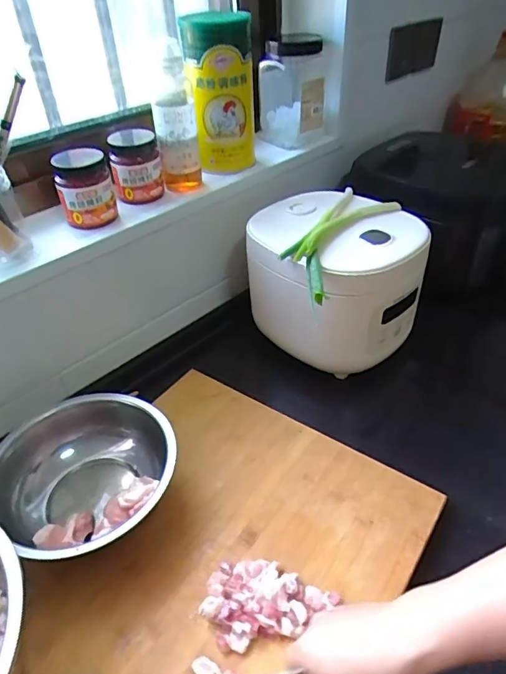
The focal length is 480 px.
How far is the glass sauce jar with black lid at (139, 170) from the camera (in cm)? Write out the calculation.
Opposite edges: (129, 128), (142, 204)
Actual span ≈ 10.9 cm
Span in pixels = √((142 − 129)² + (204 − 128)²) = 77 px
Distance = focal length × actual span / span in pixels = 480 × 10.9 / 77 = 67.9 cm
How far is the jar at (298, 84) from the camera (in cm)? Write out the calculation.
Opposite edges: (294, 33), (294, 149)
Actual span ≈ 20.9 cm
Span in pixels = 149 − 33 = 116 px
Distance = focal length × actual span / span in pixels = 480 × 20.9 / 116 = 86.5 cm
